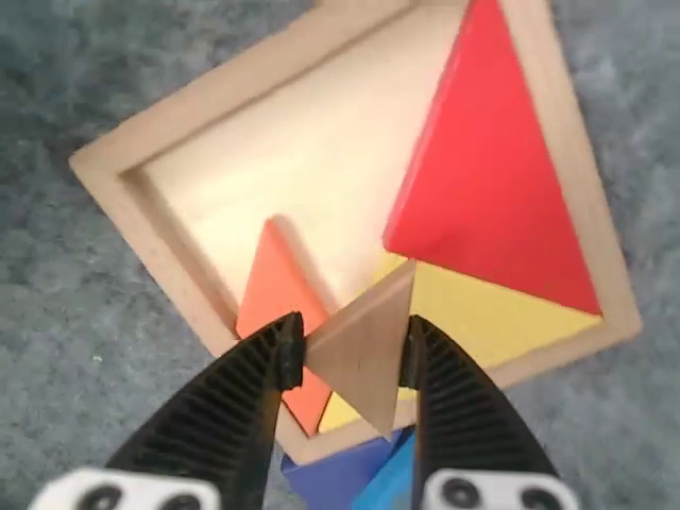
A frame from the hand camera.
the small orange triangle at pixel (273, 293) distance from lens (centimeters) = 14.4
the large red triangle at pixel (488, 181) depth estimate (centimeters) = 13.1
the square wooden tray at pixel (196, 109) distance from viewpoint (centimeters) = 12.5
true distance the large red triangle at pixel (488, 181) to the square wooden tray at pixel (196, 109) (centimeters) = 8.0
the spot at (152, 443) / the spot at (126, 204) distance (centimeters) = 7.4
camera range to the brown triangle at pixel (367, 377) (centimeters) = 11.5
the spot at (150, 163) observed depth (centimeters) = 13.3
